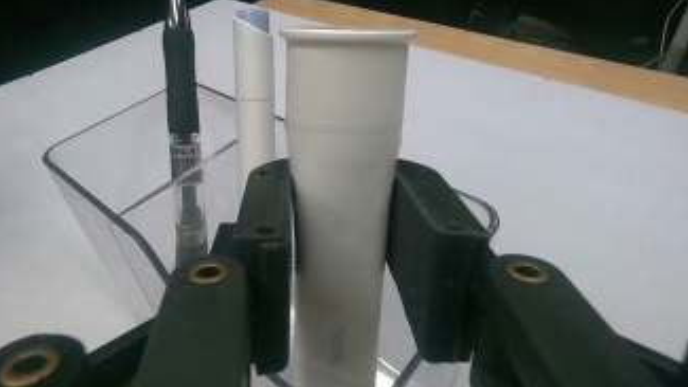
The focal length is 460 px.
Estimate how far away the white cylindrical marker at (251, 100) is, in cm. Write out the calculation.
Actual span ≈ 1.1 cm
Endpoints: (238, 101), (272, 100)
Span in the image = √((272 − 238)² + (101 − 100)²) = 34 px
Distance from the camera = focal length × actual span ÷ span in the image = 460 × 1.1 ÷ 34 = 14.9 cm
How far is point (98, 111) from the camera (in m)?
0.385
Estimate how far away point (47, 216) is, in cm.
28.4
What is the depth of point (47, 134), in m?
0.361
